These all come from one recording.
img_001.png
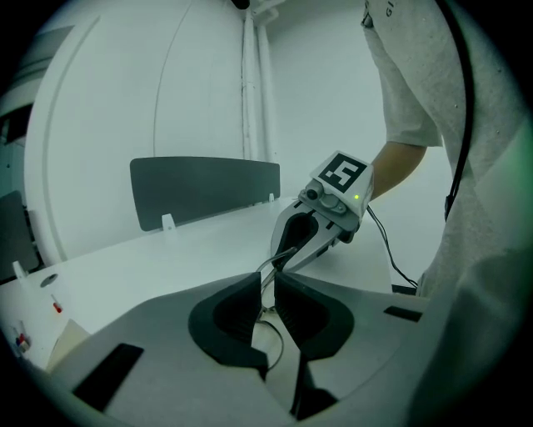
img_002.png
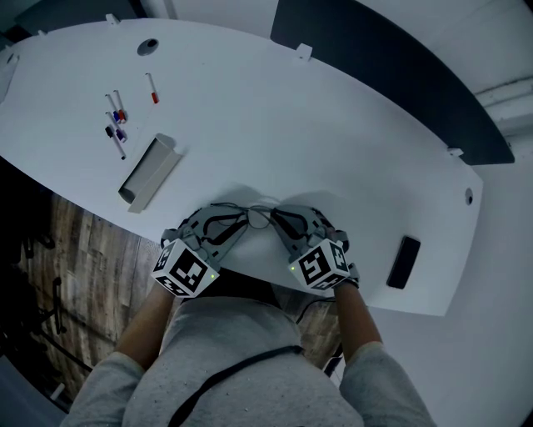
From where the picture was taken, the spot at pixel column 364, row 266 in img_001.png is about 0.193m away.
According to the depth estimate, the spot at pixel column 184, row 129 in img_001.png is 0.471m from the camera.
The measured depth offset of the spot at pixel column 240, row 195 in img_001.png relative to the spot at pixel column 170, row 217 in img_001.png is 0.252m.
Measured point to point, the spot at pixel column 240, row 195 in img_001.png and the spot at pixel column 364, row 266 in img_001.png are 0.581m apart.
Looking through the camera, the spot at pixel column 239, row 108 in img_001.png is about 0.695m away.
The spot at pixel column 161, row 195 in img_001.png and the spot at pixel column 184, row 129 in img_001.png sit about 0.357m from each other.
